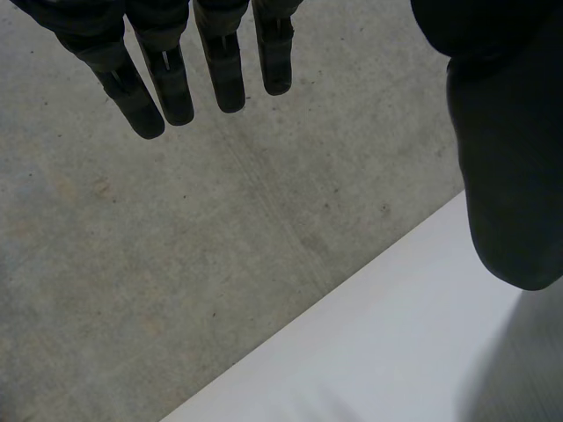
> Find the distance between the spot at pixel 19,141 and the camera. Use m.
The camera is 0.594m from the spot at pixel 19,141.
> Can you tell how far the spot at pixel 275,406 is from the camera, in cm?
It's roughly 45.0cm from the lens.
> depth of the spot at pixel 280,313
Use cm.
Estimated at 68.1cm.
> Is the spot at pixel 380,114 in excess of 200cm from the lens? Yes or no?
No
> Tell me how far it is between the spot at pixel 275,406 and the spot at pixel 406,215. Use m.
Roughly 0.499m in a straight line.
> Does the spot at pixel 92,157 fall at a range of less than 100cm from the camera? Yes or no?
Yes
